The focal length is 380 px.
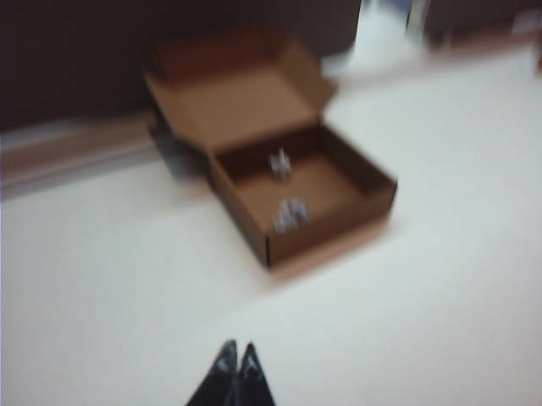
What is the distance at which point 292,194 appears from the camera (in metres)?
0.562

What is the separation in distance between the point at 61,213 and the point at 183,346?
0.896 feet

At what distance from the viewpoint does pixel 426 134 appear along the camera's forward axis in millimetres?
670

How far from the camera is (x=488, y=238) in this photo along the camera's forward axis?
51.0cm

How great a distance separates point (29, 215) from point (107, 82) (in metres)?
0.286

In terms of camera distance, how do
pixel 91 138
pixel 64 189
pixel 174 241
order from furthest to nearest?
pixel 91 138 > pixel 64 189 > pixel 174 241

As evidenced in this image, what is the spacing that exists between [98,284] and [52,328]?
0.064 metres

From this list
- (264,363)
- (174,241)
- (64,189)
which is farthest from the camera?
(64,189)

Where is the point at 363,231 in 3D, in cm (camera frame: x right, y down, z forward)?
(11.5, 3.7, 51.7)

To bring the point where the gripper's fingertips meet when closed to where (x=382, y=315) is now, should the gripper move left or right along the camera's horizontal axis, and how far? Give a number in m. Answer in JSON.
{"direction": "right", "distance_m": 0.125}

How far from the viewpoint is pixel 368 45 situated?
907 mm

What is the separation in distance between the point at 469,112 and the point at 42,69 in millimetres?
747

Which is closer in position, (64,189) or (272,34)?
(64,189)

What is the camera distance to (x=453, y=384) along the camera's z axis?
0.376 meters

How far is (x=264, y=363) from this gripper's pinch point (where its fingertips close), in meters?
0.319

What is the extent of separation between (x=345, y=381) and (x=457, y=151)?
435mm

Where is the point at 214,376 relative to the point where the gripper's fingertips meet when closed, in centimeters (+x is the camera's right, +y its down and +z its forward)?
(-0.4, -0.1, -1.3)

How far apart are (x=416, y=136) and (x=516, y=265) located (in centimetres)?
27.5

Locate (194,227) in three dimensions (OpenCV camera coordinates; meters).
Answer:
(-0.113, 0.031, 0.517)

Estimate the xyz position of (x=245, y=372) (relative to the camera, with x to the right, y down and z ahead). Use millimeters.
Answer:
(-7, 37, 84)

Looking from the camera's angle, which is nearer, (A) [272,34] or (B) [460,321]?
(B) [460,321]

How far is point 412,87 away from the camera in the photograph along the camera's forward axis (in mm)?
780

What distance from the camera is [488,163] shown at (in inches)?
24.36

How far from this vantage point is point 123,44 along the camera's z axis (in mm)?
657

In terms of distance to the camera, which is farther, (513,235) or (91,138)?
(91,138)

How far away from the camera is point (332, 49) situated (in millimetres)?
862

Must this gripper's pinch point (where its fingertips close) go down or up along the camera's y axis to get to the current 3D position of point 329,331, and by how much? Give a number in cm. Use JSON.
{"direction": "down", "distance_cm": 10.0}
